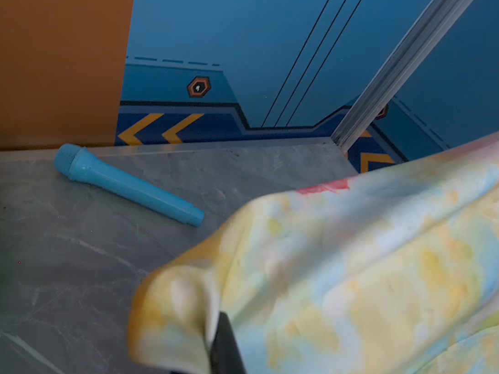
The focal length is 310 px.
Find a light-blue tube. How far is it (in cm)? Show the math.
Location: (126, 186)
Edge pixels: (56, 153), (200, 224)
Size in the image = √((200 - 56)² + (224 - 153)²) = 161 px
Physical size ≈ 23.0 cm
Distance = focal length × physical size / size in the image = 310 × 23.0 / 161 = 44.3 cm
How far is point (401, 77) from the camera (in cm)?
68.6
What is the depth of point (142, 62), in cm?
47.0
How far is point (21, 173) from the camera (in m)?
0.45
